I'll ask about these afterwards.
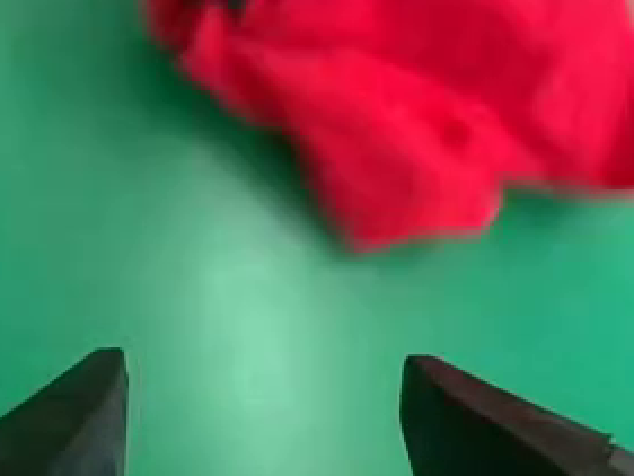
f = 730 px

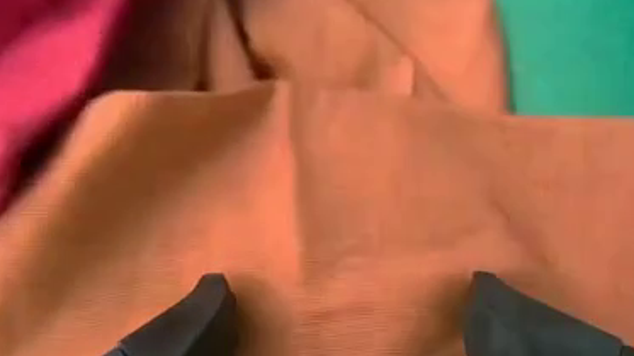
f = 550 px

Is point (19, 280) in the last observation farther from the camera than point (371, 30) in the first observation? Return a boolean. False
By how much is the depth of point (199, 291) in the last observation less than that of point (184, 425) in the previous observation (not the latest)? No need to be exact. 6 inches.
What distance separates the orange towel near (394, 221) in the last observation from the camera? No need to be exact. 5 inches.
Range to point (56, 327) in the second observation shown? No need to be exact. 4 inches.
